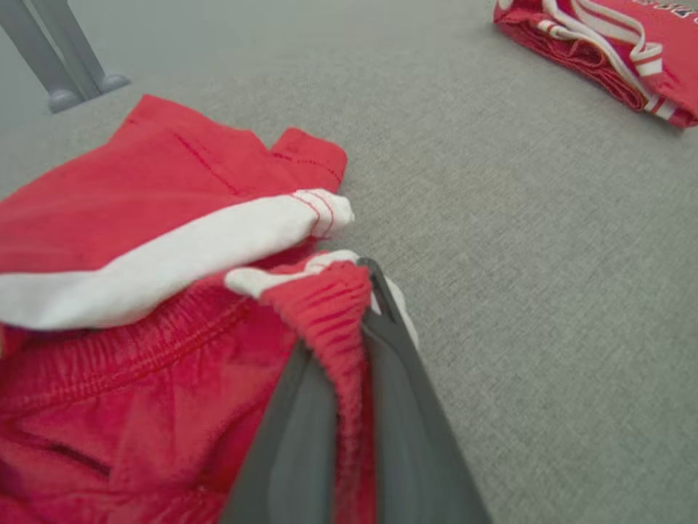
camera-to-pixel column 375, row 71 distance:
25.6 centimeters.
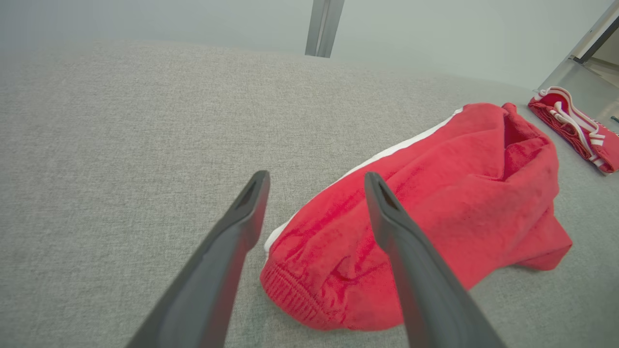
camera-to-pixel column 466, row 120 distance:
23.6 centimeters.
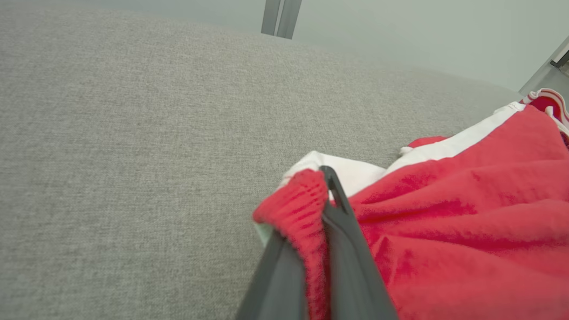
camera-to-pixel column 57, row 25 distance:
23.9 centimeters.
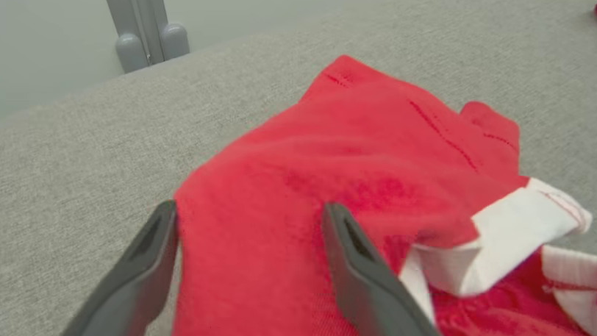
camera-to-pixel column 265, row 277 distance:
9.9 centimeters.
